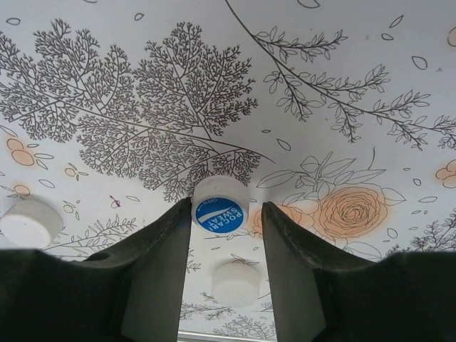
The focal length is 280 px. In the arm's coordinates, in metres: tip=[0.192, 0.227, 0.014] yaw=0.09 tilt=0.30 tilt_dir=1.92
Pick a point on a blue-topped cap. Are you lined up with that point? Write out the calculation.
Blue-topped cap: pixel (219, 212)
Spot straight below the gripper: (226, 205)
Error right in the picture: about -0.003 m
Error up in the picture: about 0.005 m, ignoring height (the point only appears below the landing spot because of the viewpoint)
Picture right, in the arm's axes = (cos(yaw), sin(yaw)) = (cos(0.09), sin(0.09)) = (0.996, 0.090)
Picture up, in the arm's axes = (-sin(yaw), cos(yaw)) = (-0.090, 0.996)
Move = error right * picture right + error up * picture up = -0.003 * (0.996, 0.090) + 0.005 * (-0.090, 0.996) = (-0.003, 0.005) m
Goal = tip + move = (0.192, 0.227) + (-0.003, 0.005) = (0.189, 0.232) m
Length of the move = sqrt((-0.003)^2 + 0.005^2) = 0.006 m
Lined up (within 0.02 m)? 0.006 < 0.02, so yes
